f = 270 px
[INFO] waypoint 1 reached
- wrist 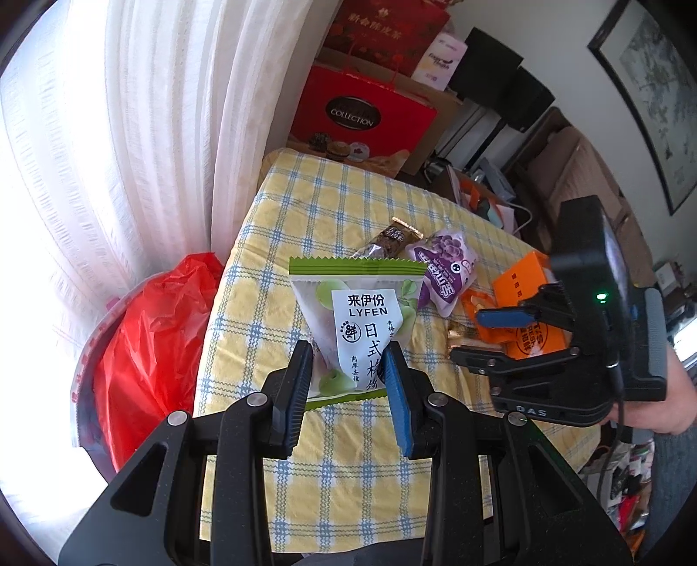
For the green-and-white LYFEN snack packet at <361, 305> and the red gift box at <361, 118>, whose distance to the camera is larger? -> The red gift box.
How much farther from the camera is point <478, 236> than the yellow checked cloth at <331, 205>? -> About 7.5 cm.
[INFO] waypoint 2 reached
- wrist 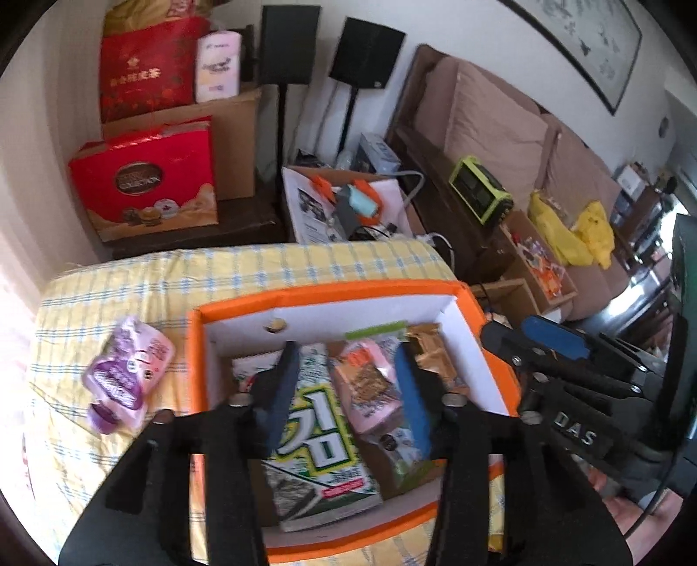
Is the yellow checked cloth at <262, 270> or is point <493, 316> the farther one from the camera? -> Point <493, 316>.
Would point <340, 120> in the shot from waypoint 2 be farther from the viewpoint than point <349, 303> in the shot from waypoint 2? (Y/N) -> Y.
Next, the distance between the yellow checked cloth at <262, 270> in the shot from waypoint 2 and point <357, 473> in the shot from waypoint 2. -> About 23.0 cm.
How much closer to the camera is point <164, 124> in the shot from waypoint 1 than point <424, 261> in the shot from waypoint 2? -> 20.2 cm.
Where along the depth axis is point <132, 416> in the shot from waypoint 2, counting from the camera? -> About 16.2 cm.
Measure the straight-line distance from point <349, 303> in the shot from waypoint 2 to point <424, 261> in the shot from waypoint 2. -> About 17.8 cm.
